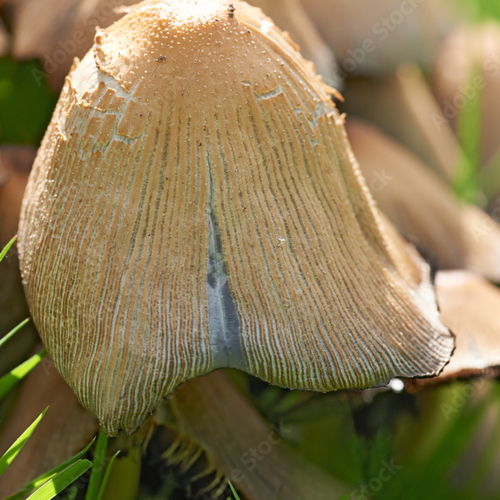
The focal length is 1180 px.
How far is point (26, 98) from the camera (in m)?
0.15
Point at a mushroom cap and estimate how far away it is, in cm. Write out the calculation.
Location: (210, 222)
Edges: (84, 58), (342, 386)
Size in pixels = √((342 - 84)² + (386 - 58)²) = 417 px
Actual size ≈ 3.7 cm
Depth = focal length · actual size / size in pixels = 1180 · 3.7 / 417 = 10.5 cm
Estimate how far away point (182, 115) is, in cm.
10.2
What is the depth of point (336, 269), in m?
0.11
